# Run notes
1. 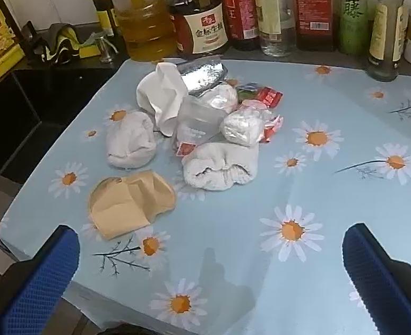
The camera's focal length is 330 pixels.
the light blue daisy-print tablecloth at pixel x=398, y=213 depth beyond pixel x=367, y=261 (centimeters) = 21.3
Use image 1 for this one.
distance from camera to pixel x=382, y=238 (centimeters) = 29.0
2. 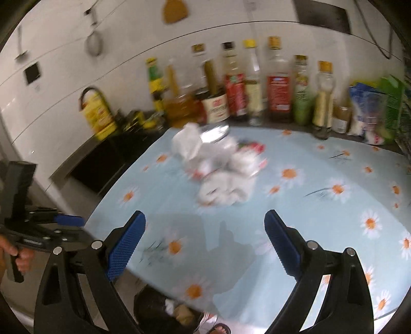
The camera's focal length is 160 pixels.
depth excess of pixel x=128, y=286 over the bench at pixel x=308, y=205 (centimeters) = 57.9
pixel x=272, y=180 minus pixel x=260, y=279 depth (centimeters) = 11.5
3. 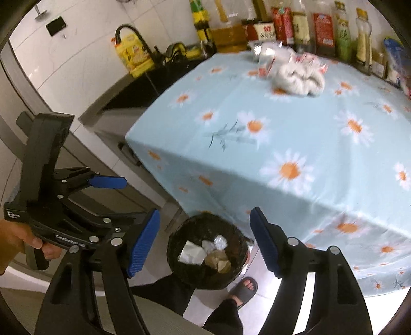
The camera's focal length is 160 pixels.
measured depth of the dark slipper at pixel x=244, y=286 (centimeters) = 70.5
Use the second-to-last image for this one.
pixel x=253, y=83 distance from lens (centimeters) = 34.0
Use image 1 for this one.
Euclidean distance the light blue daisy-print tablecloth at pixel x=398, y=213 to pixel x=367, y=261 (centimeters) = 26.4
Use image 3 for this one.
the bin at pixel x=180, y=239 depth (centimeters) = 50.4
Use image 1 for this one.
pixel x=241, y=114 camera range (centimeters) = 34.3
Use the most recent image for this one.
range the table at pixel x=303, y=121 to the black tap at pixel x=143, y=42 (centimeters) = 73.1
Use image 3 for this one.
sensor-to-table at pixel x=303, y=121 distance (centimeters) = 16.4
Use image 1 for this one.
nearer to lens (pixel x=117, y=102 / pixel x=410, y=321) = pixel x=410, y=321
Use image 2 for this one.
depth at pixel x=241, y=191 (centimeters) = 22.5
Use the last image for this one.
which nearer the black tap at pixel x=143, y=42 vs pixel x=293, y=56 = pixel x=293, y=56
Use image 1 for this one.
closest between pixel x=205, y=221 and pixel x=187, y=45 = pixel x=205, y=221
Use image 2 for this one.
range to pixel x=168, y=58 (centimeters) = 45.4
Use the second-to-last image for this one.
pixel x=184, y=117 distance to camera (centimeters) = 49.5
